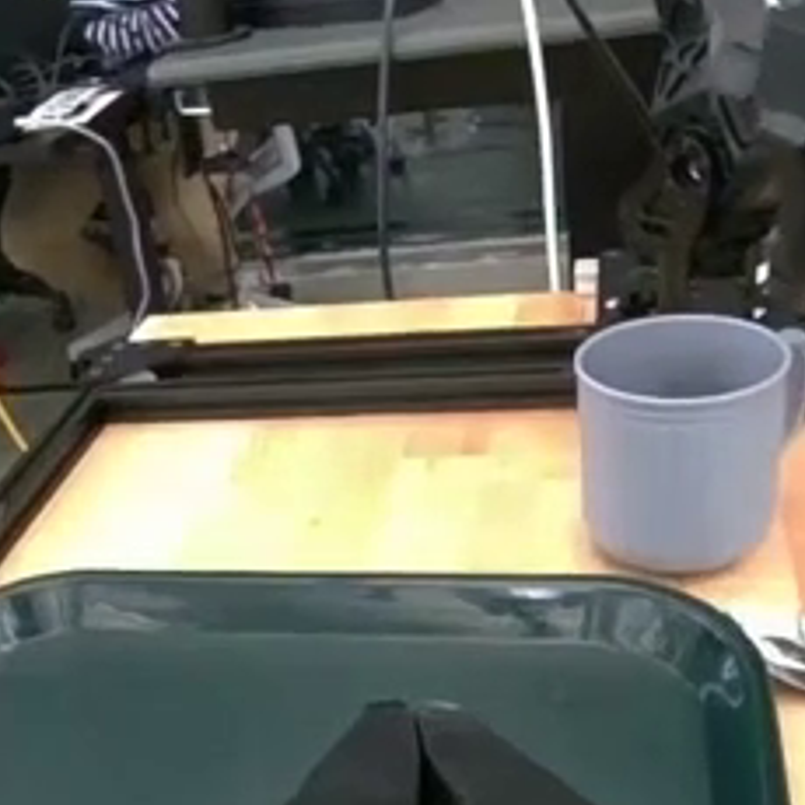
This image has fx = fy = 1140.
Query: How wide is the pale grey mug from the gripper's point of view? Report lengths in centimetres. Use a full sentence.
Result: The span of the pale grey mug from edge to edge is 8.0 cm.
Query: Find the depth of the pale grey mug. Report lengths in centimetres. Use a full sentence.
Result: By my estimate, the pale grey mug is 46.2 cm from the camera.
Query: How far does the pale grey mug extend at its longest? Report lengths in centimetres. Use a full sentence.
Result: Measured along its longest side, the pale grey mug is about 11.2 cm.
